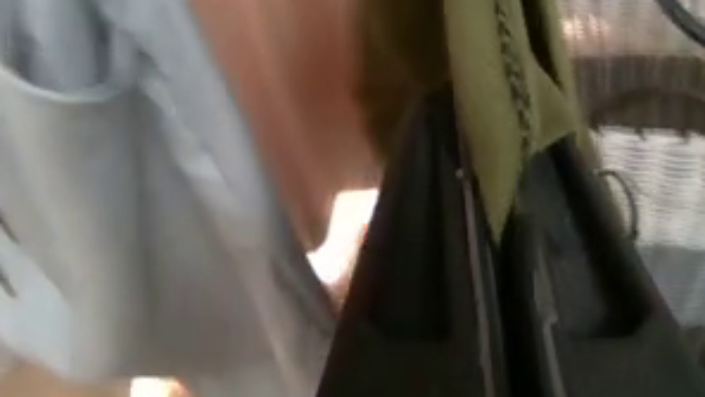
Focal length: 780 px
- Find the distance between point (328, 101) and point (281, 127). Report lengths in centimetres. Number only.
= 8.2
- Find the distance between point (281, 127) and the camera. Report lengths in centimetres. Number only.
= 97.8
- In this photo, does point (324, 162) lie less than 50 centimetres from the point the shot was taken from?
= no
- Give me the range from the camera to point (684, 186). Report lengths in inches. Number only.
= 26.5
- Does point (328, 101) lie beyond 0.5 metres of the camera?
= yes
